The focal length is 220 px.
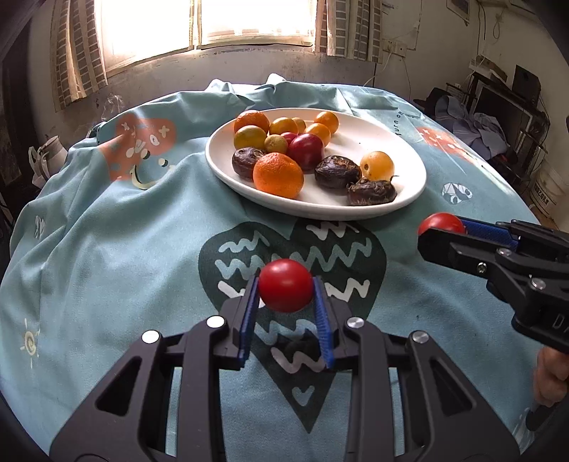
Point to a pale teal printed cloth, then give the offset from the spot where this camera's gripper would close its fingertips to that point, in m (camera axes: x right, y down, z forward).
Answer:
(106, 248), offset (-0.164, -0.013, 0.021)

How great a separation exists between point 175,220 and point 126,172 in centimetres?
13.6

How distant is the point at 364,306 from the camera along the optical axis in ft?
0.460

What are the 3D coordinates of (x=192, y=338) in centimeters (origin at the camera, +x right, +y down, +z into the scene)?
(-3.3, 4.1, 6.6)

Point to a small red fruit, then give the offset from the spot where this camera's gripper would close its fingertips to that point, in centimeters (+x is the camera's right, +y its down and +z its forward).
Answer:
(288, 136), offset (0.4, -13.7, 10.7)

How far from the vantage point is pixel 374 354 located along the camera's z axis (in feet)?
0.193

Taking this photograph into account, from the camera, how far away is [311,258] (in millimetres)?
155

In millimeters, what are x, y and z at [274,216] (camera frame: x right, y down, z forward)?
(-9, -7, 180)

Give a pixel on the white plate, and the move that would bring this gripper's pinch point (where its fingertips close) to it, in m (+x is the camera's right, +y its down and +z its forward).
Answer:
(409, 167), offset (0.150, -0.105, 0.095)

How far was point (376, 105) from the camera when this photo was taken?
0.381m

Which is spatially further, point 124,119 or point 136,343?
point 124,119

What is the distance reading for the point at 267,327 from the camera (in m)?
0.129

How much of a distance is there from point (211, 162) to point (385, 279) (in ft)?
0.585

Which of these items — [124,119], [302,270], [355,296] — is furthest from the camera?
[124,119]

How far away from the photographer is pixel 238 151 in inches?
8.29

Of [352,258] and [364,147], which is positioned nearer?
[352,258]

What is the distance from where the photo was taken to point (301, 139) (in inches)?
8.42

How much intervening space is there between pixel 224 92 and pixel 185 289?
33.7cm

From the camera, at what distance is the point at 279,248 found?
0.518 ft

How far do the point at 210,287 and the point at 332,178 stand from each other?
0.452ft
